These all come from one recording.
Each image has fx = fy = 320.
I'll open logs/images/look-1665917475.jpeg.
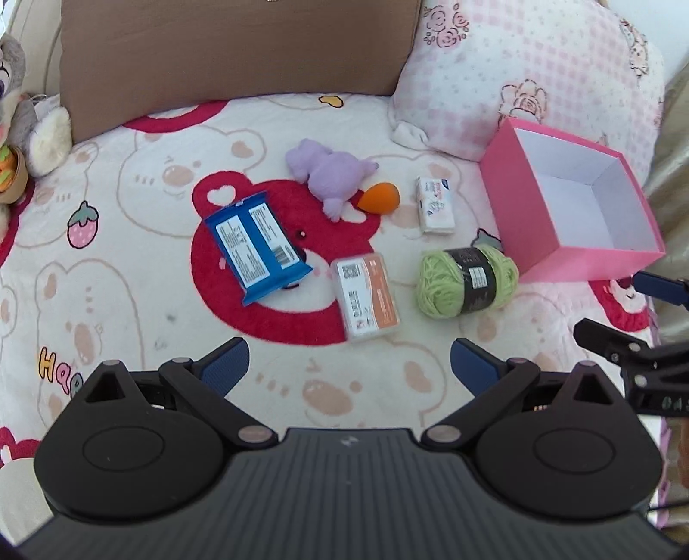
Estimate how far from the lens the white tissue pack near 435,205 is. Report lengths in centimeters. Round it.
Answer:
41 cm
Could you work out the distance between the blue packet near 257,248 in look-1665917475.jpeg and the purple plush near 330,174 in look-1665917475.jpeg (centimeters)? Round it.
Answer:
13 cm
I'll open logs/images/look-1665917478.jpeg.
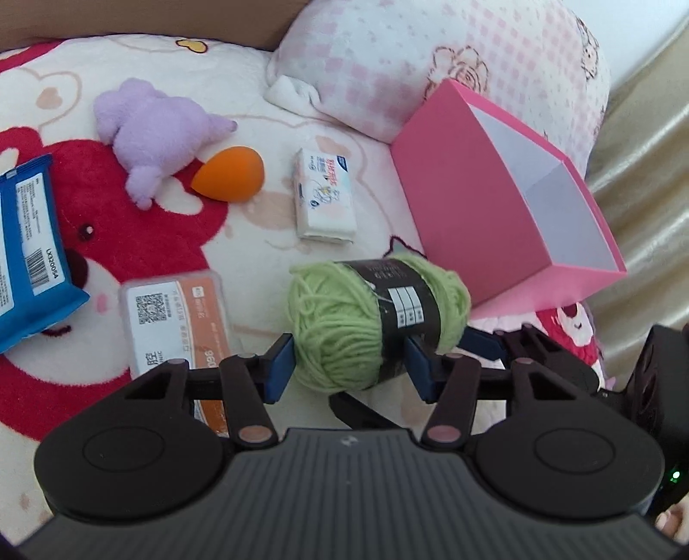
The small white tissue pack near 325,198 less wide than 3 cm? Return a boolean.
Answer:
false
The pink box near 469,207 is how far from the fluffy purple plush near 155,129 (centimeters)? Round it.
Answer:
24 cm
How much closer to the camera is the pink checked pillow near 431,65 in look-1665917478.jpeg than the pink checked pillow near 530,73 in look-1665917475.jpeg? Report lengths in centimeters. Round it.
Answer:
8 cm
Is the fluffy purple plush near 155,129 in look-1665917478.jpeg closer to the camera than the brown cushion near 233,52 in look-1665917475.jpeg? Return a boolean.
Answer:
true
